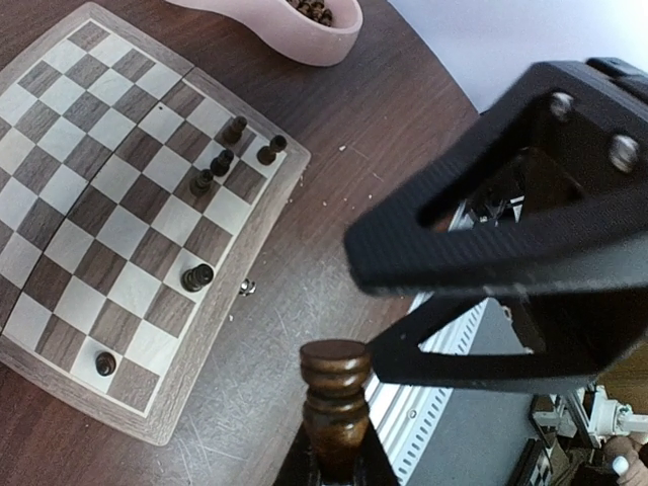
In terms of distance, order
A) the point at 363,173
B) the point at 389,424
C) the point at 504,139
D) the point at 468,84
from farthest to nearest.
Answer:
the point at 468,84
the point at 363,173
the point at 389,424
the point at 504,139

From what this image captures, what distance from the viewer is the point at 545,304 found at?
10.6cm

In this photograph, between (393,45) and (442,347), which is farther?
(393,45)

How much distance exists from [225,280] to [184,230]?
50mm

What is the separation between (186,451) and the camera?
22.8cm

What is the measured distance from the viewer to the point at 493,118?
0.07 m

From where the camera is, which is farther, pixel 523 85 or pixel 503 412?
pixel 503 412

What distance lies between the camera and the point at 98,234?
203 mm

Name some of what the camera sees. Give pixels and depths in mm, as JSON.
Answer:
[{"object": "small metal clasp", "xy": [246, 289], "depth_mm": 273}, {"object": "board", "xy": [61, 253], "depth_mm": 185}, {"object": "dark worktop", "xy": [334, 172], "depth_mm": 364}, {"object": "pink bowl", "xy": [304, 41], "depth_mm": 340}]

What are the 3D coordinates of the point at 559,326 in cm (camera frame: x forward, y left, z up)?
(9.9, -7.9, -2.6)

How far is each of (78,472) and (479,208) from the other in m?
0.59

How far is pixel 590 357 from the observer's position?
8.9 cm

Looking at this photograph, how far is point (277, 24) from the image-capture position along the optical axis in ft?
1.07

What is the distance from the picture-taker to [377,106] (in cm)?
42.8

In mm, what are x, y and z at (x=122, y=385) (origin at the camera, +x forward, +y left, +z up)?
(194, 147, -92)

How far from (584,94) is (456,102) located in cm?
57.2

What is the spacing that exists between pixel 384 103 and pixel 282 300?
305 mm

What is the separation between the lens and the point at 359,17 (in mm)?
375
